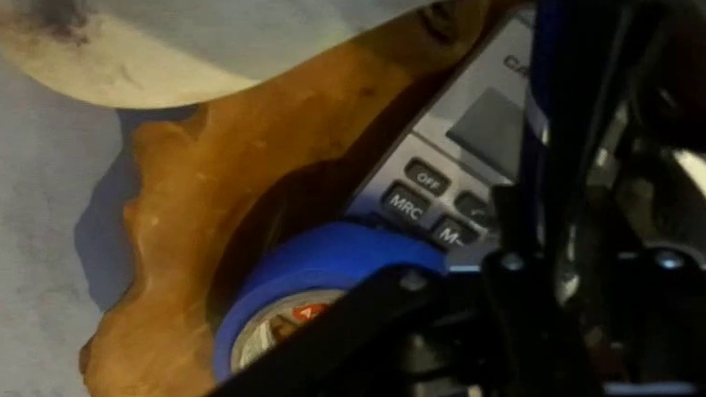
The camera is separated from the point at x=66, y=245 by 0.301 m.
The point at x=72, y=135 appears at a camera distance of 0.273 m.
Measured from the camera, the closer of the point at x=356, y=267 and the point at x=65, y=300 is the point at x=356, y=267.
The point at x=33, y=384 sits 0.345 m from the camera.
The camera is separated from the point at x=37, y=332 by 0.328 m.
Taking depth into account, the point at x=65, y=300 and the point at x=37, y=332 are 0.025 m apart.
